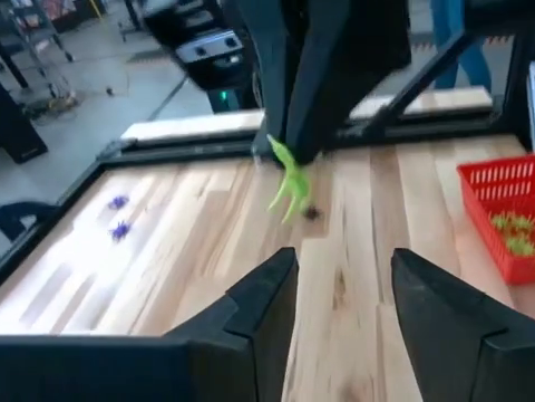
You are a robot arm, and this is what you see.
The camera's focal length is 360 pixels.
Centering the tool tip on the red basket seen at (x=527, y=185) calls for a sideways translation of 0.253 meters to the right.
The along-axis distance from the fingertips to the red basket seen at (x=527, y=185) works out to 0.334 meters.
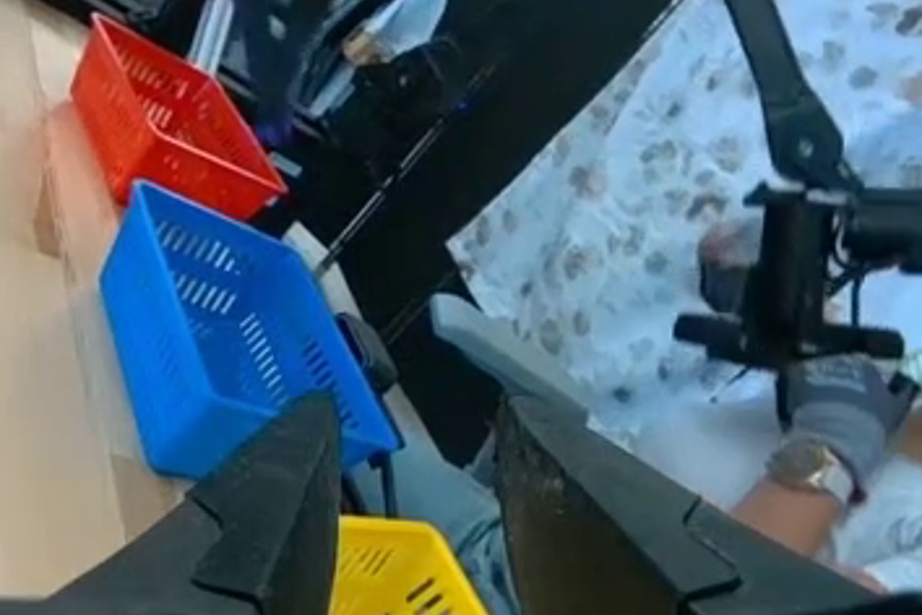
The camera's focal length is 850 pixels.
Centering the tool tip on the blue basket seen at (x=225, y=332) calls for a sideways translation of 0.083 meters to the left.
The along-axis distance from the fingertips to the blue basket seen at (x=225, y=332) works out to 0.349 meters.
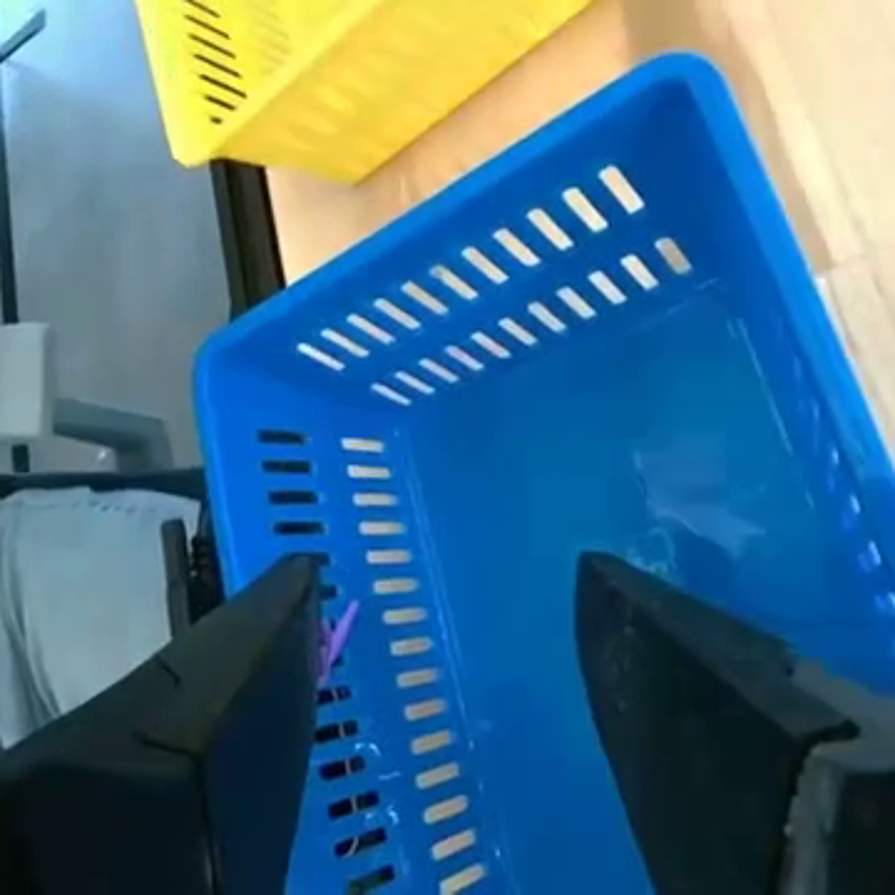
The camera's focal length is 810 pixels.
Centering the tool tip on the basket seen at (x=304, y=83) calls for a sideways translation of 0.027 meters to the left.
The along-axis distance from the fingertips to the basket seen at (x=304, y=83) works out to 0.093 meters.
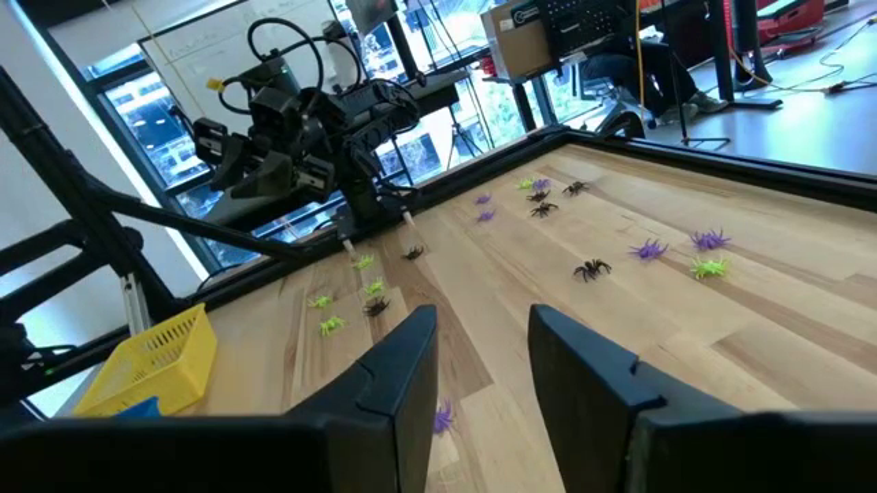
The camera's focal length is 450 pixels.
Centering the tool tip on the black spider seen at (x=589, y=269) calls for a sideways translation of 0.125 meters to the right.
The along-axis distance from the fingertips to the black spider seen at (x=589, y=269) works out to 0.291 meters.
